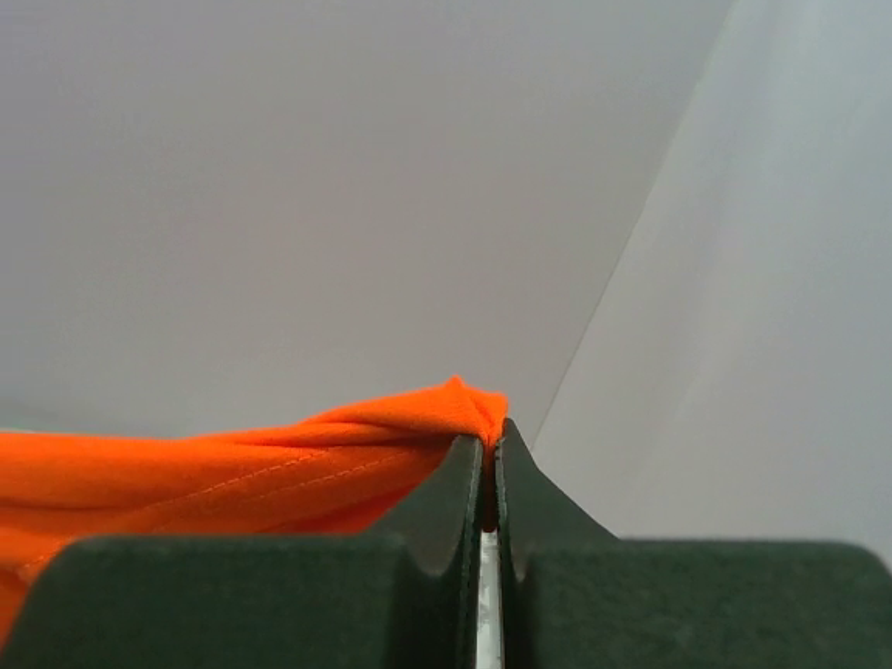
how far away is the orange cloth at (321, 474) from the camera in this shot
Measure in inches.
around 5.0 inches
Which way to the orange cloth at (321, 474) from the tool tip, left or right?
left
